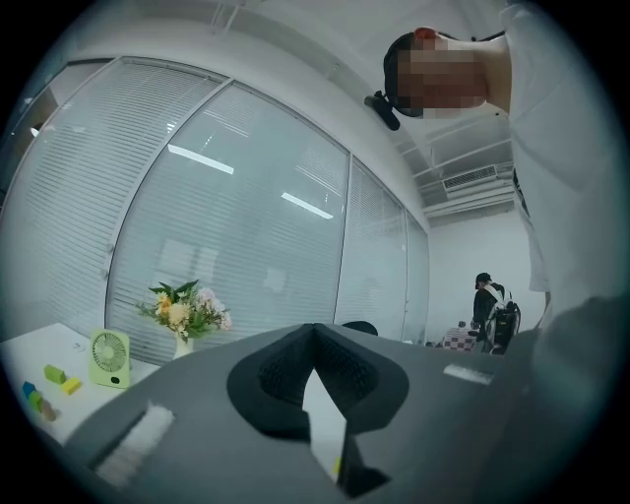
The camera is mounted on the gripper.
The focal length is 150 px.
Looking at this photo, would you say point (444, 240) is nearer to the camera than point (227, 221)?

no

Point (390, 200) closer than 3 metres to the lens?

yes

I need the actual distance from point (444, 240) to point (390, 200), not the on-screen one. Give it in meters. No need to be exact.

1.69 metres

please estimate depth for point (239, 296)
Give it in meters. No need to be exact.

0.56 metres

Guess how far point (207, 246) is from the lens. Give it in meters. No need to be exact.

0.51 metres

Distance of point (302, 308) from the lens, in meters? No need to be exact.

0.72 metres

